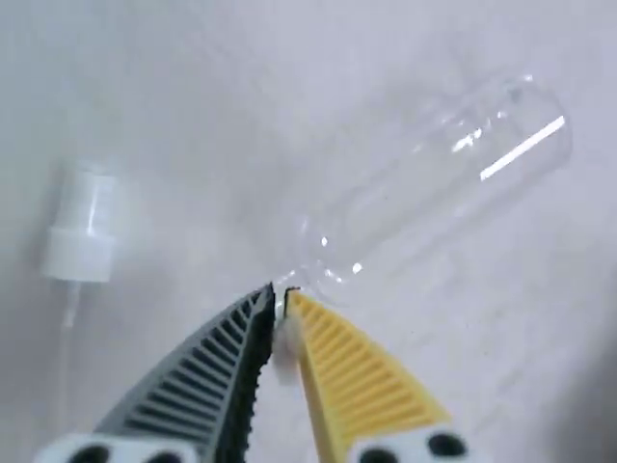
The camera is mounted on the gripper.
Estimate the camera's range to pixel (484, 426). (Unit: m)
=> 0.172 m
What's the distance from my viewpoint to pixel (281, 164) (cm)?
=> 16.5 cm
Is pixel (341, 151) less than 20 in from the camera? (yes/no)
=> yes
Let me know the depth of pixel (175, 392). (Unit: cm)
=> 8.9 cm
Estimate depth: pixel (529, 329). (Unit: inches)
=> 6.8 in
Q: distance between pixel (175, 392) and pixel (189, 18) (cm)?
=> 13.5 cm
